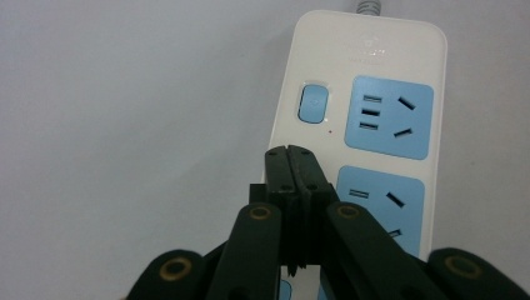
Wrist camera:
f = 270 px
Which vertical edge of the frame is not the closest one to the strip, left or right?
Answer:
left
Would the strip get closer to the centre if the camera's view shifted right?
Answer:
yes
